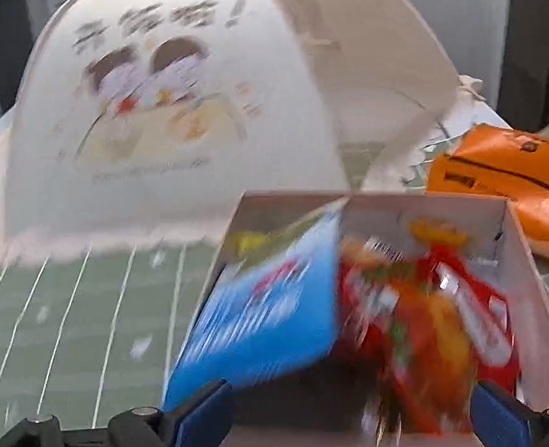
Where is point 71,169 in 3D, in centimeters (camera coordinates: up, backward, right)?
(5.6, -44.1, -20.2)

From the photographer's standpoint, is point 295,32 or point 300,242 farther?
point 295,32

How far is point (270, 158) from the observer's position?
423 mm

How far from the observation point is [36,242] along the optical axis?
0.444 meters

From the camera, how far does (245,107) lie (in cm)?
42.5

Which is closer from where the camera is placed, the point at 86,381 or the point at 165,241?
the point at 86,381

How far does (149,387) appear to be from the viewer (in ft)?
0.962

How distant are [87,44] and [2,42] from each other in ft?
11.300

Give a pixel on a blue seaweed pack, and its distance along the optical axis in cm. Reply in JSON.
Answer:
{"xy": [268, 309], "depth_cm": 20.5}

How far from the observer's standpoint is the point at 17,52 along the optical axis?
323.8 centimetres

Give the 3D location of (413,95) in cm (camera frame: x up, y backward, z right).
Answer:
(17.4, -60.6, 18.1)

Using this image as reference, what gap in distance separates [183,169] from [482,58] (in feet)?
6.296

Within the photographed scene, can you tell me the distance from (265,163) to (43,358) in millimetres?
248

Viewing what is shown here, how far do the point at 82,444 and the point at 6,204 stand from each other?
45.1 centimetres

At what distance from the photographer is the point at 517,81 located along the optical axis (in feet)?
5.698

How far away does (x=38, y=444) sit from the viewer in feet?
0.252

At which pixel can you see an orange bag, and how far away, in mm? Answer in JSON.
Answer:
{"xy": [524, 188], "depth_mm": 344}

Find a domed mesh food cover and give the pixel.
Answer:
[191,98]

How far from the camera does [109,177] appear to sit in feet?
1.438

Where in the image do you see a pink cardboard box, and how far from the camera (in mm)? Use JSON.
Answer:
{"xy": [547, 309], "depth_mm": 225}
